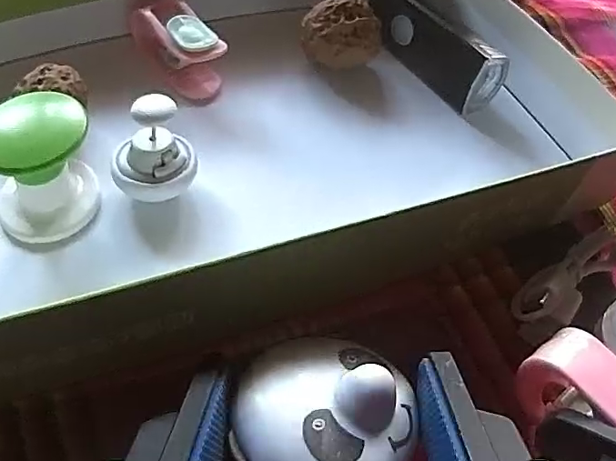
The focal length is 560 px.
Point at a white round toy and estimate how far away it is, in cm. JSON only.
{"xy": [323, 422], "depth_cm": 10.3}
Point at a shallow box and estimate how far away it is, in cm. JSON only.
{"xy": [333, 184], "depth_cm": 18.1}
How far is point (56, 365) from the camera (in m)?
0.12
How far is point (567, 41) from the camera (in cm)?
27.8
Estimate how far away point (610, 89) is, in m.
0.26
